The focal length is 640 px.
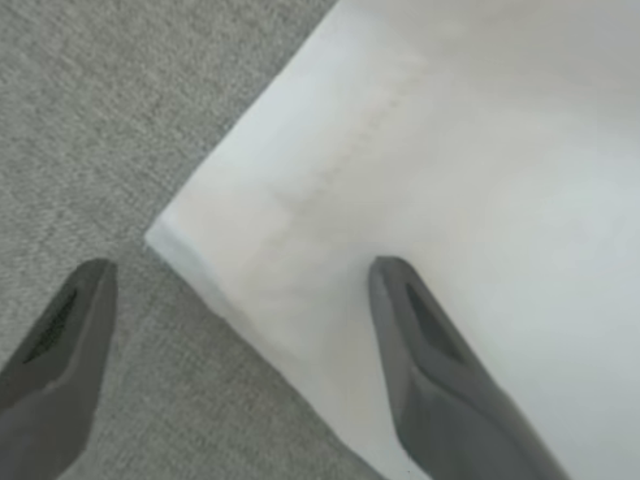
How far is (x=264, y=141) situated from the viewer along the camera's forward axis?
9.7cm

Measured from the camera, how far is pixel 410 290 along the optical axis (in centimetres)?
9.4

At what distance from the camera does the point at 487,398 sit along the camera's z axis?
7.8 centimetres

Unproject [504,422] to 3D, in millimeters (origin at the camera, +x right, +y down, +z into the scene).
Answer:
(20, 20, 75)

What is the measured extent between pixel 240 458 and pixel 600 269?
6.3cm

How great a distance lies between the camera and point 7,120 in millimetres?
99

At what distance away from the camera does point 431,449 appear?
80 millimetres

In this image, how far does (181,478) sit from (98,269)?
0.037 meters

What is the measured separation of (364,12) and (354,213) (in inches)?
1.21

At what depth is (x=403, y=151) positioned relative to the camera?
99 mm

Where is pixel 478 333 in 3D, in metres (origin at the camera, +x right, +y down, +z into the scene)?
(0.024, 0.014, 0.102)

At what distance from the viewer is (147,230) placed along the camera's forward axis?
0.099 m

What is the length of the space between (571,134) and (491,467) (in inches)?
2.12

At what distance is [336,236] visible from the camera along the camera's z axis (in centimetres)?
10.0

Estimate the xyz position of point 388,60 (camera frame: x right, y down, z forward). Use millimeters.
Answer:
(10, -27, 96)

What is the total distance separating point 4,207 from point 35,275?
0.040 ft

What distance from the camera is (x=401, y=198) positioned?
0.330 feet
